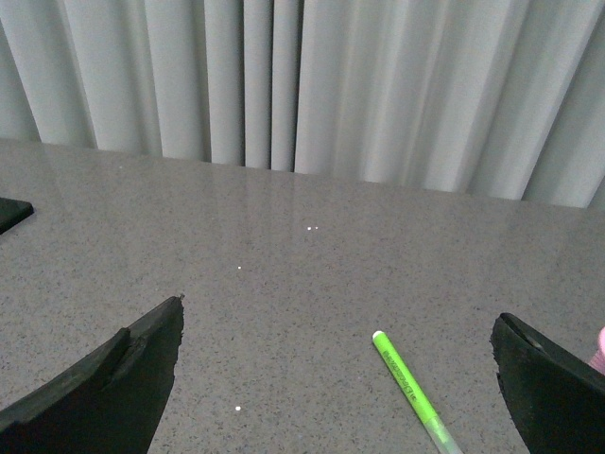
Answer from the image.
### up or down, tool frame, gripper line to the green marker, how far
down: 22.0 cm

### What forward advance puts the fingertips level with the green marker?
11.5 cm

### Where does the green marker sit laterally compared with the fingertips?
right: 9.7 cm

